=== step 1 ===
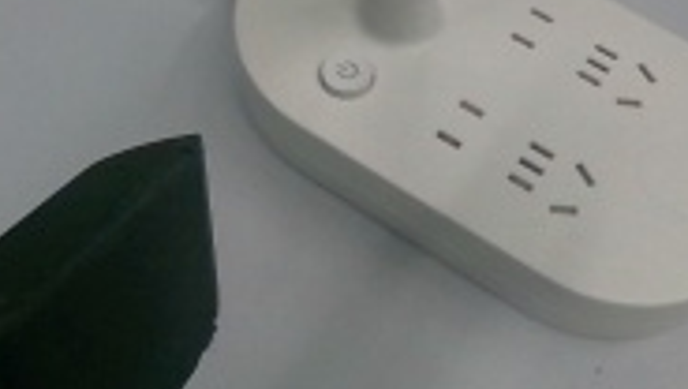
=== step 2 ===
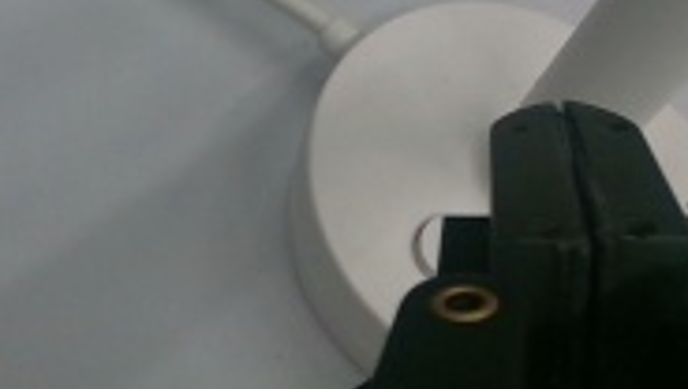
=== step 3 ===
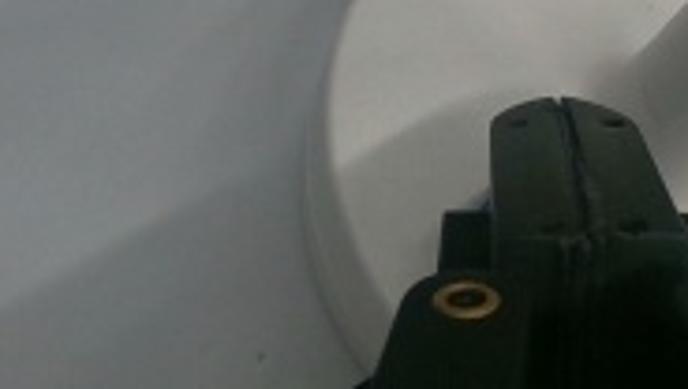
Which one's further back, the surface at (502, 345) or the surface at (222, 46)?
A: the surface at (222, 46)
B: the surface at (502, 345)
A
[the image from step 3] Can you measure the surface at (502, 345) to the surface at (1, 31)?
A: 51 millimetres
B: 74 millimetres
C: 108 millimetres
C
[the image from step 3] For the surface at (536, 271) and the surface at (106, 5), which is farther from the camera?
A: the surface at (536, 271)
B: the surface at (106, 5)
B
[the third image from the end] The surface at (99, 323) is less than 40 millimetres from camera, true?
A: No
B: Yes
A
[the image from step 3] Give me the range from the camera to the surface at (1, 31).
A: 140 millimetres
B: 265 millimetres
A
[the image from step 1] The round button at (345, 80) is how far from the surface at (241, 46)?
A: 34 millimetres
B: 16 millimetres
A
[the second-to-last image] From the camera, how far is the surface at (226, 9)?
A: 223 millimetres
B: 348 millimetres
A
